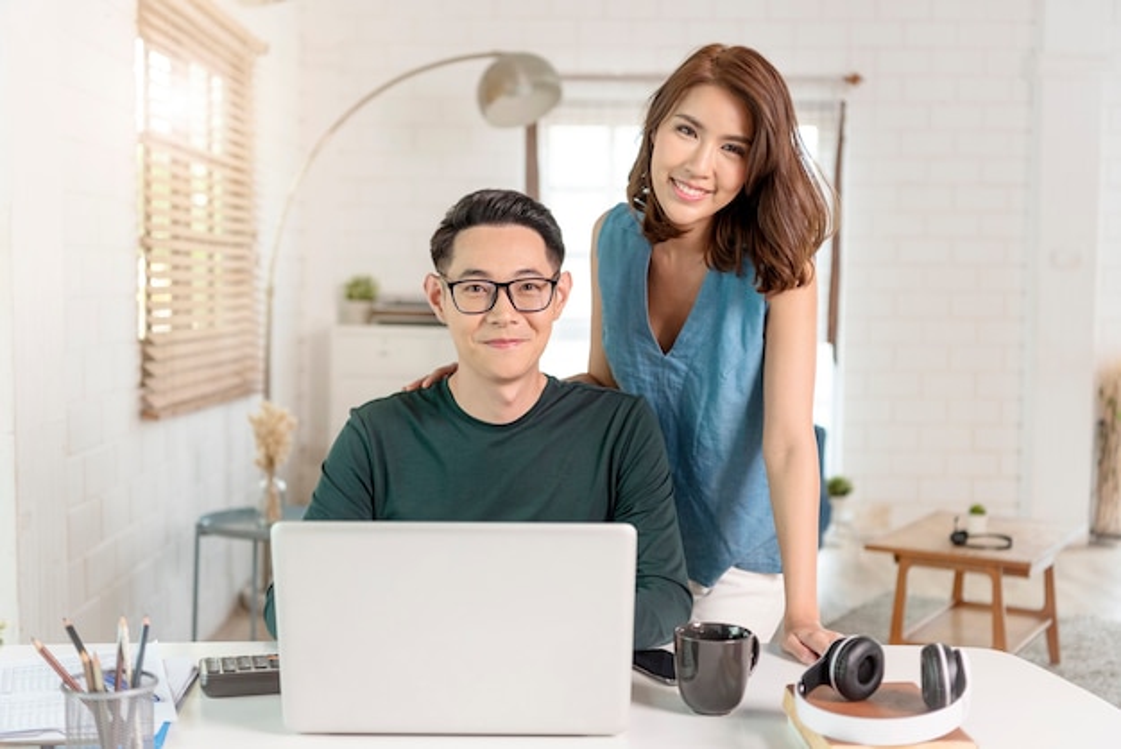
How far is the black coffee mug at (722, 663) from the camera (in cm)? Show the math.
Edge pixels: (716, 622), (716, 716)
Actual span across the view ≈ 9.9 cm
Span in the image = 716 − 622 = 94 px
Focal length ≈ 1370 px
Distance from the camera = focal length × actual span / span in the image = 1370 × 9.9 / 94 = 144.3 cm
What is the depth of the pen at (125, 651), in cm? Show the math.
Edge pixels: (122, 617), (127, 686)
Actual span across the view ≈ 6.7 cm
Span in the image = √((127 − 122)² + (686 − 617)²) = 69 px
Distance from the camera = focal length × actual span / span in the image = 1370 × 6.7 / 69 = 133.0 cm
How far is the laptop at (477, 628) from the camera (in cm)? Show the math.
Edge pixels: (276, 624), (633, 628)
Actual span across the view ≈ 34.1 cm
Span in the image = √((633 − 276)² + (628 − 624)²) = 357 px
Distance from the camera = focal length × actual span / span in the image = 1370 × 34.1 / 357 = 130.9 cm
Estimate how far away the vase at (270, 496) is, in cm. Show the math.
Edge pixels: (272, 476), (269, 525)
Actual span across the view ≈ 14.7 cm
Span in the image = √((272 − 269)² + (525 − 476)²) = 49 px
Distance from the camera = focal length × actual span / span in the image = 1370 × 14.7 / 49 = 411.0 cm
